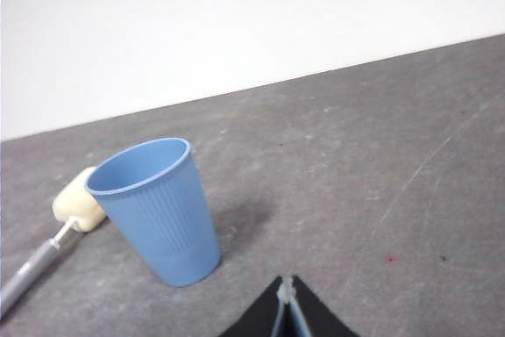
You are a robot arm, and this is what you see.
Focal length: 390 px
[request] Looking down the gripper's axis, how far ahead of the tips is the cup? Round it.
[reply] about 6 inches
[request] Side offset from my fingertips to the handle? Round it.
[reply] left: 9 inches
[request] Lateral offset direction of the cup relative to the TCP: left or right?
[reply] left
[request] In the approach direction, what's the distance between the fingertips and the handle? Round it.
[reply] about 9 inches
